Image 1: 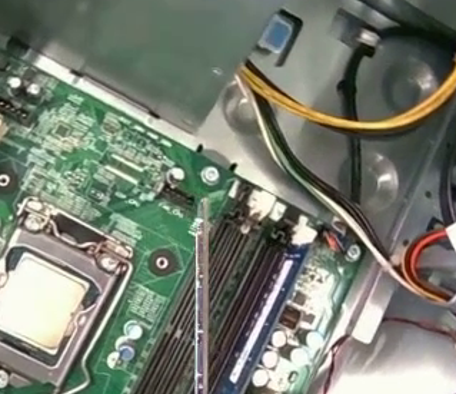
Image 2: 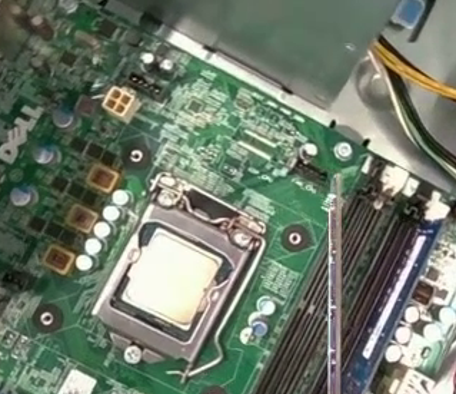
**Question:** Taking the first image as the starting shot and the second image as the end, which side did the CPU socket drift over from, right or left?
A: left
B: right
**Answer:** A

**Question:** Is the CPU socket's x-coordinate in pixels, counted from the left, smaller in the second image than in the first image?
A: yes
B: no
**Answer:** B

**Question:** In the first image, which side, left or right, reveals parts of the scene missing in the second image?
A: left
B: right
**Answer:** B

